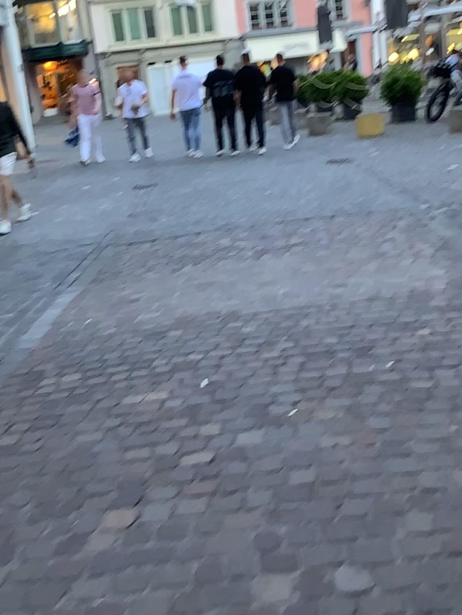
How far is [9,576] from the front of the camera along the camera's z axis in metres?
2.28

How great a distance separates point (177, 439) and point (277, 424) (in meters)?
0.37

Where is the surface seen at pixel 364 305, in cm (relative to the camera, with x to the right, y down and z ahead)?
(72, -1, 434)

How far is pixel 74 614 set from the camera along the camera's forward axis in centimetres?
206

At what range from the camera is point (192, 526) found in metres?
2.38

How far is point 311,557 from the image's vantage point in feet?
7.05

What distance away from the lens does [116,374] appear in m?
3.80

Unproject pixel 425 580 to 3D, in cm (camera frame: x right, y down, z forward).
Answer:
(47, 65, 199)

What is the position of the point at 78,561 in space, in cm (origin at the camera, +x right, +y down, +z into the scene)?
(-42, 70, 229)

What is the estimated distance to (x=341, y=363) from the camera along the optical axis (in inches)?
140

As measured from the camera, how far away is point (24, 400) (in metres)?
3.66

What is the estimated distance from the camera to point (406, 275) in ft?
16.0

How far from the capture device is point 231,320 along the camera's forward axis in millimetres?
4365
